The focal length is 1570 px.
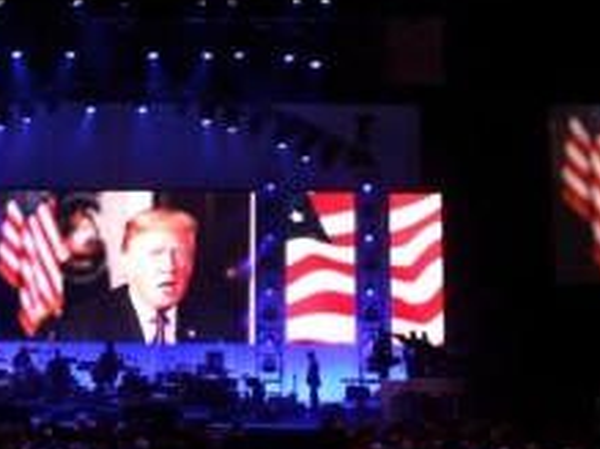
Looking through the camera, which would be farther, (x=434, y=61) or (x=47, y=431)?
(x=434, y=61)

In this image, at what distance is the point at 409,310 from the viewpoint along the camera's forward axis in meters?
21.0

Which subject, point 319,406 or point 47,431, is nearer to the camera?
point 47,431

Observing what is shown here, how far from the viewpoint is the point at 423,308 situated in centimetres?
2097

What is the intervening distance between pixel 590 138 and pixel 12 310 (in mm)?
7771

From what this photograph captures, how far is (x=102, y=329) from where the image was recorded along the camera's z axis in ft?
68.2

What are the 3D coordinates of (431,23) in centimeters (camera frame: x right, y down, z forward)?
(182, -280, 2205)

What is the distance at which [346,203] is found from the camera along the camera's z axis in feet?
69.7

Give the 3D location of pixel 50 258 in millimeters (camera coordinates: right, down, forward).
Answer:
(-3330, 465, 20824)

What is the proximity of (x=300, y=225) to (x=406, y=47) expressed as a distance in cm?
297

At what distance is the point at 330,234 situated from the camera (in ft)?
69.5

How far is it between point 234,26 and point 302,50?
104 centimetres

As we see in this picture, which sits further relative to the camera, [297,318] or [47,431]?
[297,318]

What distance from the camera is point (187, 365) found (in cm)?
2098

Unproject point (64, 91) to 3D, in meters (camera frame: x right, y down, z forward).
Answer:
(-3.13, -1.77, 20.67)

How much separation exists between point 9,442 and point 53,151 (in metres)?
9.05

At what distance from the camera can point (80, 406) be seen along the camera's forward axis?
64.5 ft

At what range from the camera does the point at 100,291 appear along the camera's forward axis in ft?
68.4

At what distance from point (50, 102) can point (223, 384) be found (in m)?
4.46

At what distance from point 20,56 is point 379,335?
5.94m

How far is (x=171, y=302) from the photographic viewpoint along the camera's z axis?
20878mm
